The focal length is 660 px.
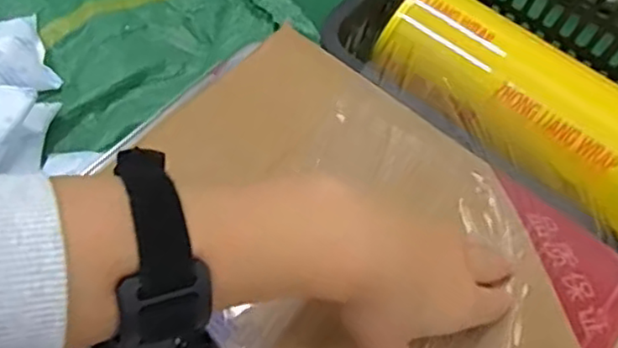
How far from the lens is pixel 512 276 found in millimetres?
431

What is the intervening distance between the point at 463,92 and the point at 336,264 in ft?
1.06

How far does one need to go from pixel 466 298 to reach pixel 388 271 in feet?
0.21

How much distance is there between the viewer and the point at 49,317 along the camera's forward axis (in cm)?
20.7

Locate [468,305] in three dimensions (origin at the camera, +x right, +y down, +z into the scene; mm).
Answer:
(76, 64, 347)

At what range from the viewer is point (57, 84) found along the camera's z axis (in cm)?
75.1

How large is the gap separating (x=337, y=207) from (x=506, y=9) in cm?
58.5

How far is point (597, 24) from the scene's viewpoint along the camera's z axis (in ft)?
2.44

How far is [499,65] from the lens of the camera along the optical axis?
568 mm

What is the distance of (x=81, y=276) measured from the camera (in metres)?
0.21

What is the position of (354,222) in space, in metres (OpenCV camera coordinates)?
(0.018, 0.020, 0.286)

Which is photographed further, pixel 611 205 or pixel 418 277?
pixel 611 205

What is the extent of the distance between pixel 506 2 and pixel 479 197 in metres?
0.41

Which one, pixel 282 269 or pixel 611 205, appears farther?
pixel 611 205

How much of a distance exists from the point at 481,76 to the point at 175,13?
0.43 meters

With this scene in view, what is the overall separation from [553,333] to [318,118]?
19.0cm

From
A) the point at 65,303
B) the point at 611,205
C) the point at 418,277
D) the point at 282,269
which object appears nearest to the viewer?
the point at 65,303

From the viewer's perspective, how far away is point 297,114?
45.6 centimetres

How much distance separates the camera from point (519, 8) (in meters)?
0.78

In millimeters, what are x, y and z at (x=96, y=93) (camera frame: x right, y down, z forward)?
(-260, -98, 770)

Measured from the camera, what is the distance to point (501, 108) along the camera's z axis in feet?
1.83

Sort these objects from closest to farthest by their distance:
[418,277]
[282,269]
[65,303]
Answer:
[65,303] → [282,269] → [418,277]
